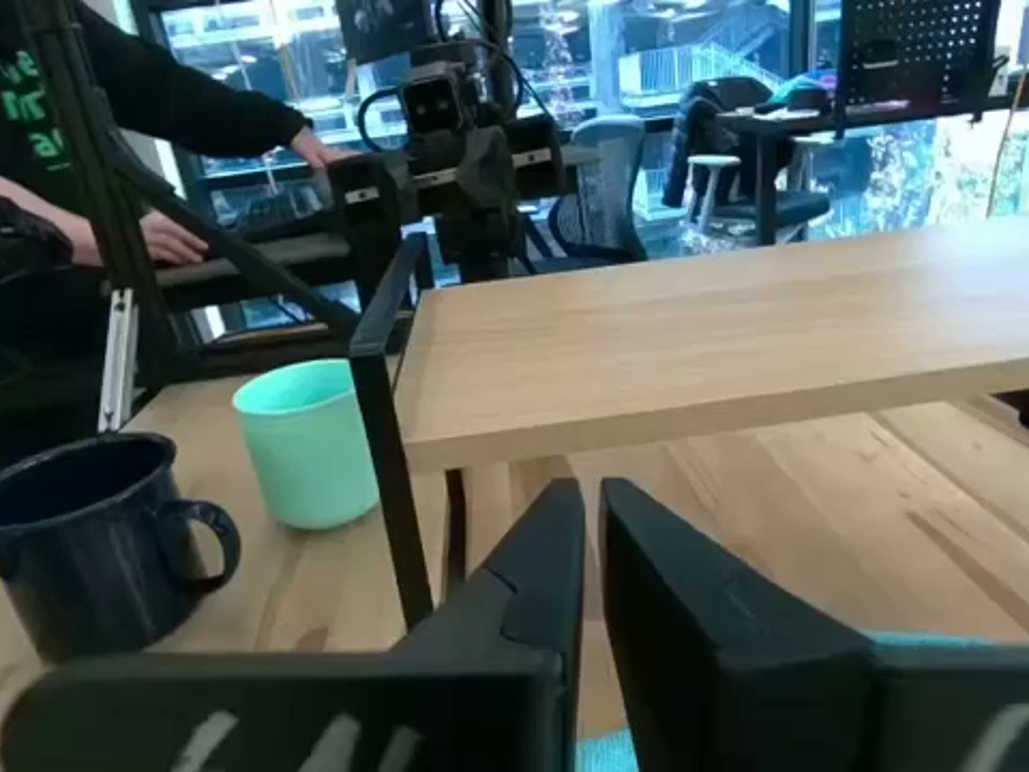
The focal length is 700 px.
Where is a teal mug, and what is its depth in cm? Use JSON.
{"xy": [299, 500], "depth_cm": 43.5}
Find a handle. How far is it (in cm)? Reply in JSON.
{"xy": [204, 513], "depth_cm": 36.6}
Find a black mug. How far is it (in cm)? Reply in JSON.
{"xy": [76, 522], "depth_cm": 33.0}
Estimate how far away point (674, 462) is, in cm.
47.4
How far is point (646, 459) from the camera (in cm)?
48.1
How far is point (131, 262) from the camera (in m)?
0.71
